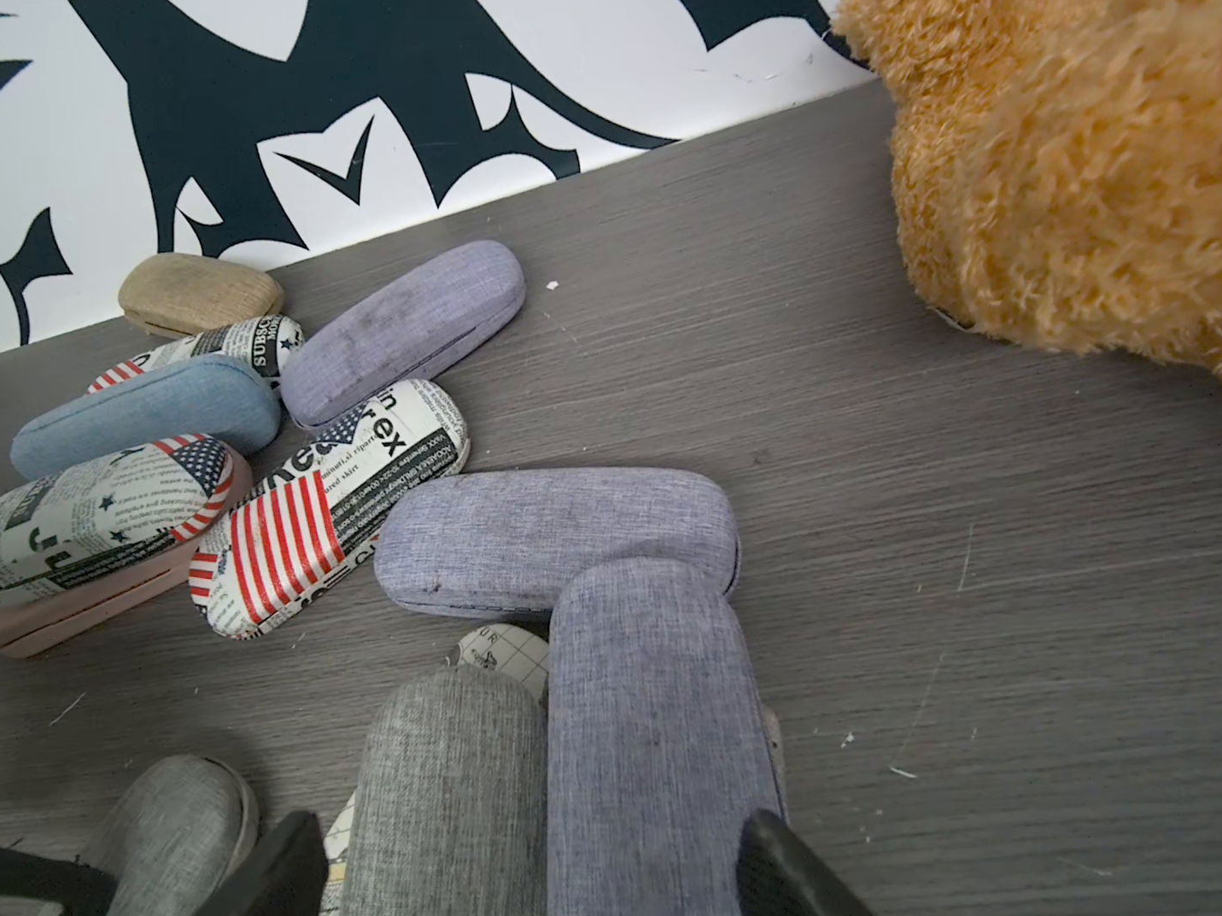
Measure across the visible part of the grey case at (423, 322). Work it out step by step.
True size: about 15.5 cm
Edges: (284, 404), (520, 266)
Size in the image = sqrt((520 - 284)^2 + (404 - 266)^2) = 273 px
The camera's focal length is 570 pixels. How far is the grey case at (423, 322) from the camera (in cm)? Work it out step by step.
Depth = focal length * true size / size in the image = 570 * 15.5 / 273 = 32.4 cm
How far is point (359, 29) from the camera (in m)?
0.38
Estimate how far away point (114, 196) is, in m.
0.47
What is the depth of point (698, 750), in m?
0.15
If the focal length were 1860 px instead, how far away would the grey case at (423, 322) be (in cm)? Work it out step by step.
Depth = focal length * true size / size in the image = 1860 * 15.5 / 273 = 105.6 cm
